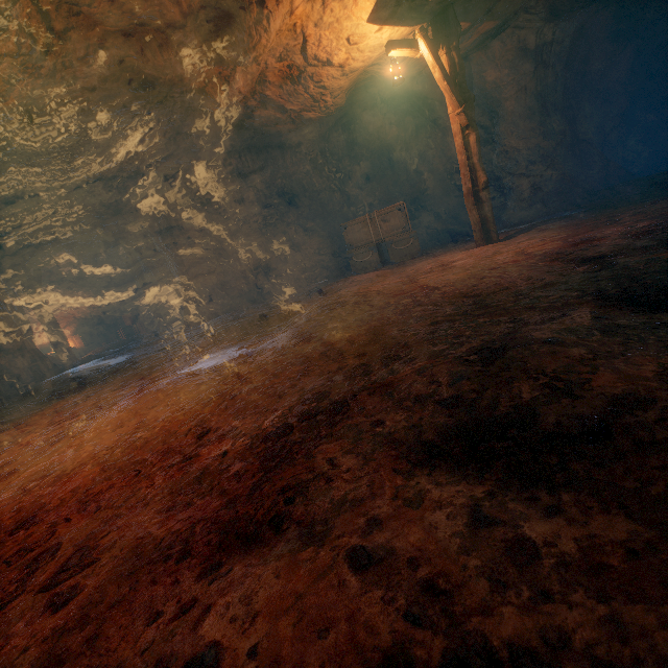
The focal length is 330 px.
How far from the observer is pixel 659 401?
50.9 inches

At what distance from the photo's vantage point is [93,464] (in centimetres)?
248

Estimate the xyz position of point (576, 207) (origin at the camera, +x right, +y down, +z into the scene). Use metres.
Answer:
(6.69, -3.50, 9.21)

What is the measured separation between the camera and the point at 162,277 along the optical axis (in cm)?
1477

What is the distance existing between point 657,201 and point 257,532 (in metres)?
7.90

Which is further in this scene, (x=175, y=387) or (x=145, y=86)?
(x=145, y=86)

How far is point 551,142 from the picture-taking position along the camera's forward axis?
9703 mm

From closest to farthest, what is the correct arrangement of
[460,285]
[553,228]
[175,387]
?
[175,387]
[460,285]
[553,228]

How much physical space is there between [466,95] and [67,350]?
1621 cm

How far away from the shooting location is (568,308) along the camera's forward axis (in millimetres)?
2451

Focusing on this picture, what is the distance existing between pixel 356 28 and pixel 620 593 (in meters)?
8.44

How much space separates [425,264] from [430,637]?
738cm

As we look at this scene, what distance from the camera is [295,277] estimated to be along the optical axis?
532 inches

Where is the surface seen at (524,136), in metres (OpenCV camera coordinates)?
(5.48, -5.69, 9.61)

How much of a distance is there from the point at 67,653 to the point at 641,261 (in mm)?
4293

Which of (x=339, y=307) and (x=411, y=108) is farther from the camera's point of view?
(x=411, y=108)

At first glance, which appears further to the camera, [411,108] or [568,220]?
[411,108]

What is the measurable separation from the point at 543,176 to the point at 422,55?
17.6ft

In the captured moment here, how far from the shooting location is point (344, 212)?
1454 cm

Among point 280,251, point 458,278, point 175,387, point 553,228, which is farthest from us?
point 280,251

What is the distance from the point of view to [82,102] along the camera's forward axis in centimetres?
610

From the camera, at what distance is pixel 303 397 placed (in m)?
2.50

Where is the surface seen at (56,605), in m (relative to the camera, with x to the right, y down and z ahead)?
(-1.08, 1.06, 1.30)
